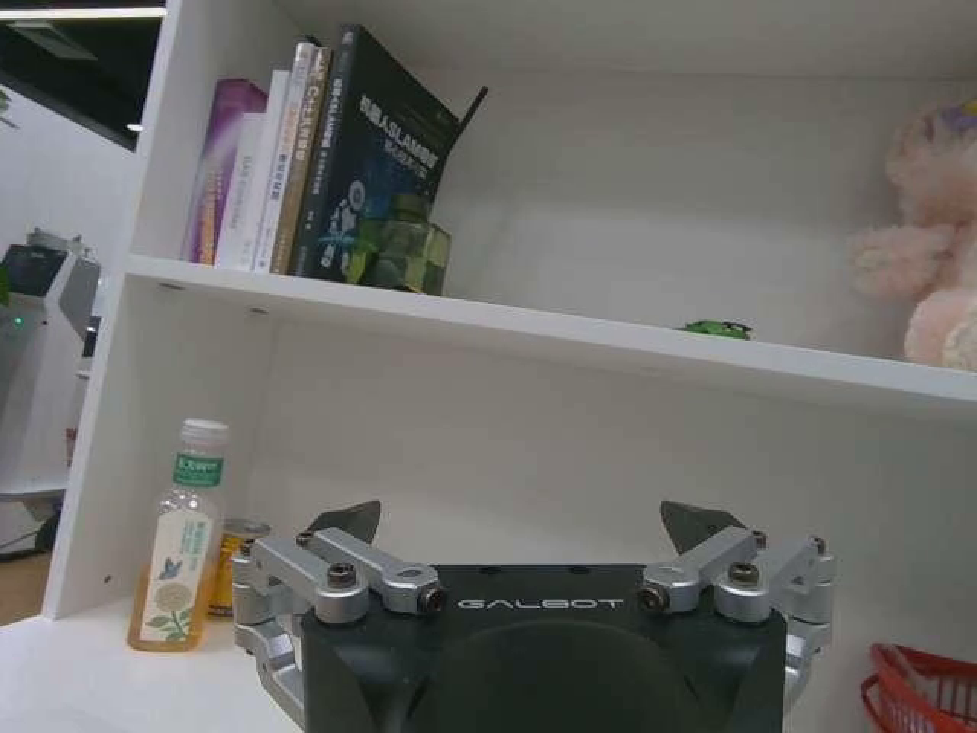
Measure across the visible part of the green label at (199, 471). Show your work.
Physical span ≈ 4.0 cm
Endpoints: (174, 468), (220, 474)
Span in the image = √((220 - 174)² + (474 - 468)²) = 46 px
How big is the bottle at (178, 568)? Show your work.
Physical span ≈ 20.3 cm
Endpoints: (161, 650), (209, 422)
Span in the image = √((209 - 161)² + (650 - 422)²) = 233 px
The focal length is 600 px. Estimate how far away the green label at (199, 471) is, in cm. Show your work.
Distance = focal length · physical span / span in the image = 600 · 4.0 / 46 = 52.2 cm
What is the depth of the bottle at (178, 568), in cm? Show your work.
Distance = focal length · physical span / span in the image = 600 · 20.3 / 233 = 52.3 cm
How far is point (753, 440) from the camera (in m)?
0.618
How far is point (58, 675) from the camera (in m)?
0.469
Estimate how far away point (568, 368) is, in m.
0.674
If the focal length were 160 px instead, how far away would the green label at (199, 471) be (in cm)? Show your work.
Distance = focal length · physical span / span in the image = 160 · 4.0 / 46 = 13.9 cm
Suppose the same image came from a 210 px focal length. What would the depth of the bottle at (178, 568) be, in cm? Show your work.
Distance = focal length · physical span / span in the image = 210 · 20.3 / 233 = 18.3 cm
